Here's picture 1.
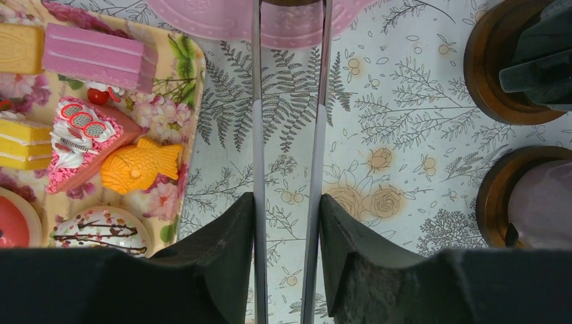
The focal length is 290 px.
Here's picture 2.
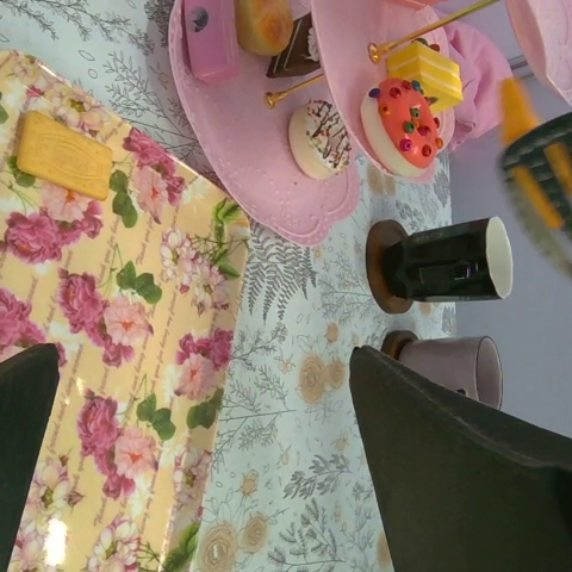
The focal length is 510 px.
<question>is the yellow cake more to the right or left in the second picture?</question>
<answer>Right</answer>
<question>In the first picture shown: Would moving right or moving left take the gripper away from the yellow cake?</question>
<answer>Right</answer>
